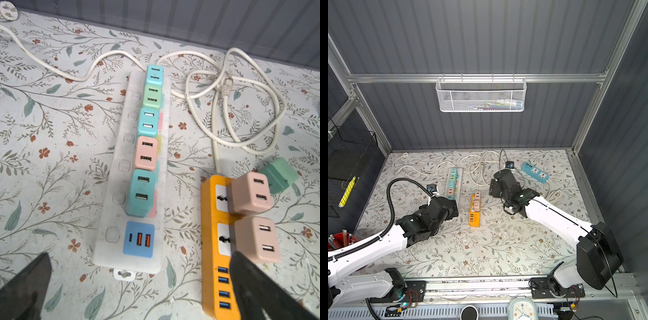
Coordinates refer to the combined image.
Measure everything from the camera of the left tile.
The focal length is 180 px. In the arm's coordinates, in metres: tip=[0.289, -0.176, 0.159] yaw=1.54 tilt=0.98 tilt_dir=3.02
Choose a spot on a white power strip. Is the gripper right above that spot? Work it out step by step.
White power strip: pixel (114, 216)
Going straight down, the gripper lands at: (123, 263)
Error right in the image ≈ -0.014 m
Error up in the image ≈ 0.047 m
Image right, in the arm's axes = (cos(yaw), sin(yaw)) = (cos(1.54), sin(1.54)) = (0.031, 1.000)
Image up, in the arm's axes = (-sin(yaw), cos(yaw)) = (-1.000, 0.031)
Move = error right × image right + error up × image up = -0.014 × (0.031, 1.000) + 0.047 × (-1.000, 0.031) = (-0.047, -0.013) m
Target = tip + move = (0.289, -0.176) + (-0.047, -0.013) = (0.242, -0.189) m
Length of the move = √((-0.047)² + (-0.013)²) = 0.049 m
Lined up (within 0.02 m)? 0.049 ≥ 0.02, so no
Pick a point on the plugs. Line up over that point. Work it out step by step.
Plugs: pixel (145, 153)
Going straight down, the gripper lands at: (123, 263)
Error right in the image ≈ 0.018 m
Error up in the image ≈ 0.105 m
Image right, in the arm's axes = (cos(yaw), sin(yaw)) = (cos(1.54), sin(1.54)) = (0.031, 1.000)
Image up, in the arm's axes = (-sin(yaw), cos(yaw)) = (-1.000, 0.031)
Move = error right × image right + error up × image up = 0.018 × (0.031, 1.000) + 0.105 × (-1.000, 0.031) = (-0.104, 0.021) m
Target = tip + move = (0.289, -0.176) + (-0.104, 0.021) = (0.185, -0.155) m
Length of the move = √((-0.104)² + 0.021²) = 0.106 m
Lined up before moving (within 0.02 m)? 0.106 ≥ 0.02, so no
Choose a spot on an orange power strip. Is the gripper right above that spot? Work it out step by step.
Orange power strip: pixel (209, 288)
Going straight down, the gripper lands at: (123, 263)
Error right in the image ≈ 0.100 m
Error up in the image ≈ -0.023 m
Image right, in the arm's axes = (cos(yaw), sin(yaw)) = (cos(1.54), sin(1.54)) = (0.031, 1.000)
Image up, in the arm's axes = (-sin(yaw), cos(yaw)) = (-1.000, 0.031)
Move = error right × image right + error up × image up = 0.100 × (0.031, 1.000) + (-0.023) × (-1.000, 0.031) = (0.026, 0.099) m
Target = tip + move = (0.289, -0.176) + (0.026, 0.099) = (0.315, -0.077) m
Length of the move = √(0.026² + 0.099²) = 0.102 m
Lined up (within 0.02 m)? 0.102 ≥ 0.02, so no
